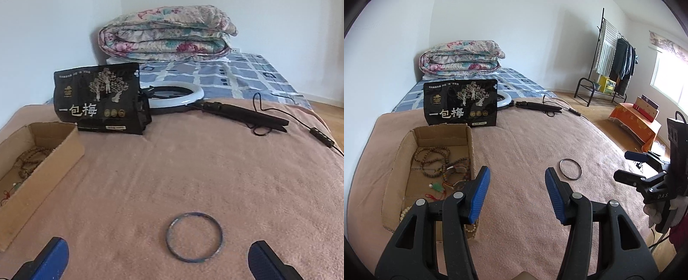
Point [155, 90] lies at a distance from the box located at [31, 199] of about 0.532 m.
From the viewpoint of this photo, the box located at [31, 199] is 0.271 m away.
In terms of distance to the camera, between point [114, 212] and point [285, 31] the larger belongs to point [285, 31].
Point [184, 272] is at a depth of 0.205 m.
In camera coordinates, point [167, 237] has a depth of 0.245 m.
The camera sees point [196, 235] at a depth of 0.246 m.
